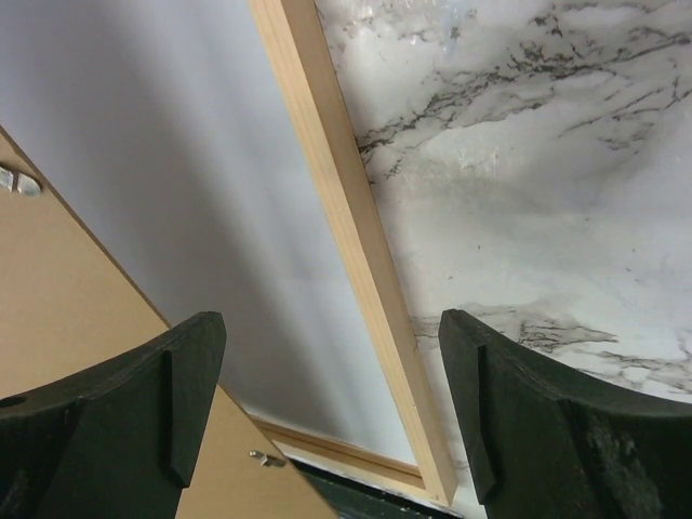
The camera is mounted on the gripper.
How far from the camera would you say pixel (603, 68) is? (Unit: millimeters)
131 millimeters
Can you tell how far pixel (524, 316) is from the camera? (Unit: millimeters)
197 millimeters
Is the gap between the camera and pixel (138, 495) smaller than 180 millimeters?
Yes
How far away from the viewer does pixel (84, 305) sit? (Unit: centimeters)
17.0 centimeters
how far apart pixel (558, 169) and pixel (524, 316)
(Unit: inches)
2.9 inches
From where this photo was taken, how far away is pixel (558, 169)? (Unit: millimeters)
154 millimeters
